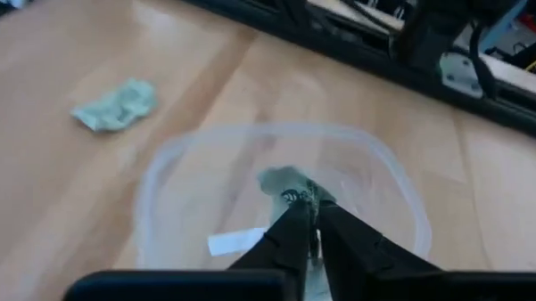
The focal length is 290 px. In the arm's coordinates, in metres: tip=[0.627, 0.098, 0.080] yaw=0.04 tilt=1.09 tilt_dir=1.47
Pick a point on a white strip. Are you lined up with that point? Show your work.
White strip: pixel (236, 240)
Where the gripper would land if lowered straight down: (273, 275)
Offset right in the image ≈ -0.022 m
Offset up in the image ≈ 0.016 m
Image right, in the arm's axes = (cos(yaw), sin(yaw)) = (cos(0.04), sin(0.04)) = (0.999, 0.040)
Image up, in the arm's axes = (-sin(yaw), cos(yaw)) = (-0.040, 0.999)
Move = offset right × image right + offset up × image up = -0.022 × (0.999, 0.040) + 0.016 × (-0.040, 0.999) = (-0.023, 0.015) m
Target = tip + move = (0.627, 0.098) + (-0.023, 0.015) = (0.604, 0.113) m
Distance to move = √((-0.023)² + 0.015²) = 0.027 m
Lined up (within 0.02 m)? 0.027 ≥ 0.02, so no
